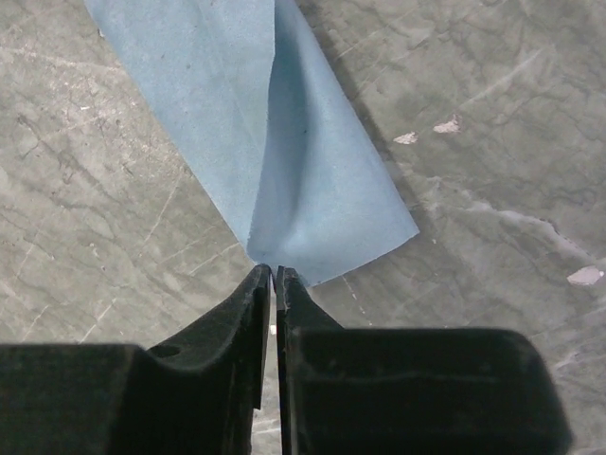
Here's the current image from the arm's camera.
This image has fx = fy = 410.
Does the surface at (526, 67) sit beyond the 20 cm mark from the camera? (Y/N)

N

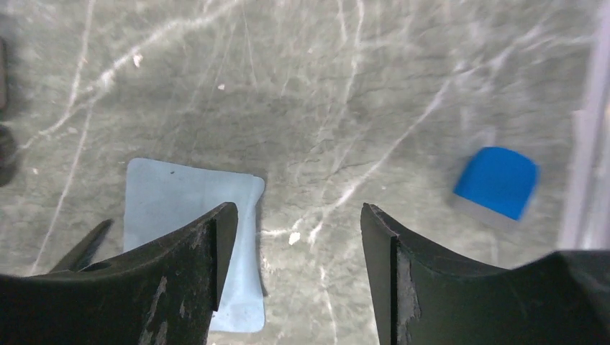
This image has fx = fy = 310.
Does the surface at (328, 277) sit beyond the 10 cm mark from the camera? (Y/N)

Y

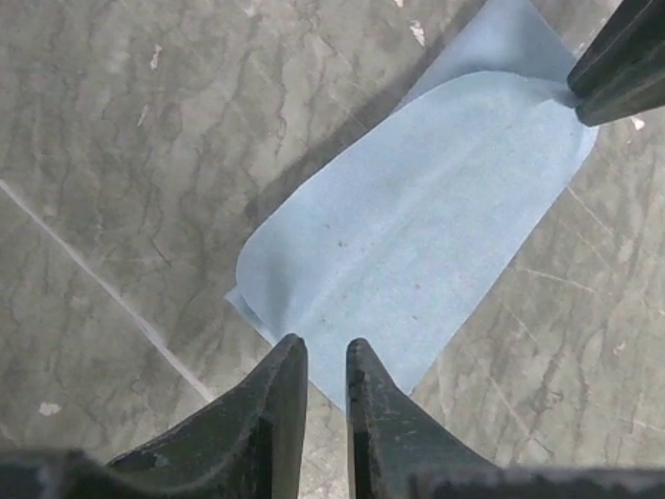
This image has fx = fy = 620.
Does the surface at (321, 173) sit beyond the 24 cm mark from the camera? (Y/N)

N

